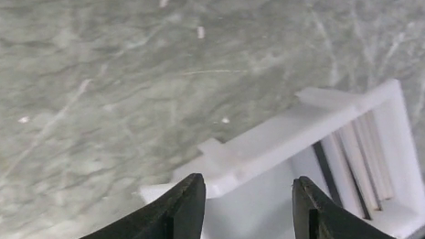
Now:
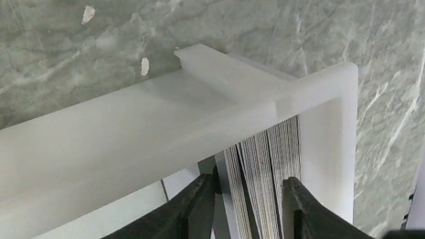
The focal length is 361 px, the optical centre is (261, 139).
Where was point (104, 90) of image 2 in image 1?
[179, 48]
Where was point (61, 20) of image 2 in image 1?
[150, 7]
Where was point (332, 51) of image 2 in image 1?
[341, 10]
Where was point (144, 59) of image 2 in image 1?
[201, 26]
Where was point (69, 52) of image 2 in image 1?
[156, 26]
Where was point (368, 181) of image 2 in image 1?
[410, 126]
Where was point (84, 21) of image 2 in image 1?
[163, 6]
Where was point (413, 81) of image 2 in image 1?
out of view
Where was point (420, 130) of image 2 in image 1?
out of view
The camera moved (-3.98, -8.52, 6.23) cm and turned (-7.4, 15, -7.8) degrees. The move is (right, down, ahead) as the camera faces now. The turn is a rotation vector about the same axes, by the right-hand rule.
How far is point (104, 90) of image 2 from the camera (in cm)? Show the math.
In image 1: (179, 48)
Lens distortion: small
Without the rotation = (179, 48) rotated by (7.4, -15, 7.8) degrees = (83, -35)
Shift in y = -35 - 90 = -125 px
Pixels from centre = -35 - 139 = -174 px
Depth = (focal length * move down - pixels from centre * move ahead) / shift = (361 * (-8.52) - (-174) * 6.23) / (-125) = (-3075.72 - (-1084.02)) / (-125) = -1991.7 / (-125) = 15.9 cm
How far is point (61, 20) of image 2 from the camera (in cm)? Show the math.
In image 1: (150, 7)
Lens distortion: small
Without the rotation = (150, 7) rotated by (7.4, -15, 7.8) degrees = (50, -94)
Shift in y = -94 - 20 = -114 px
Pixels from centre = -94 - 139 = -233 px
Depth = (focal length * move down - pixels from centre * move ahead) / shift = (361 * (-8.52) - (-233) * 6.23) / (-114) = (-3075.72 - (-1451.59)) / (-114) = -1624.13 / (-114) = 14.2 cm
